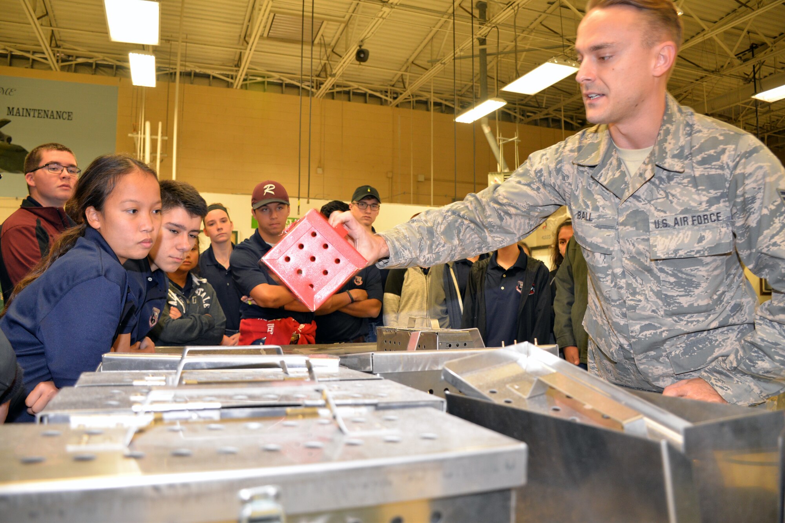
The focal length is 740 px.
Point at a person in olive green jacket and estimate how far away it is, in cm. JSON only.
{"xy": [570, 305], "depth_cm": 378.1}
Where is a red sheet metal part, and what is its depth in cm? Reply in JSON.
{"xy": [314, 259], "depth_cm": 180.0}
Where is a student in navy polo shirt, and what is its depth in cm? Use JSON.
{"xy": [160, 263], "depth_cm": 266.2}
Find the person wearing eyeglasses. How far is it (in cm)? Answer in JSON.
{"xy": [367, 218], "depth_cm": 408.0}
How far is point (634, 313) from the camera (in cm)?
192.7
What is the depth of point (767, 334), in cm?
172.4
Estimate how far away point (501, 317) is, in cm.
380.0
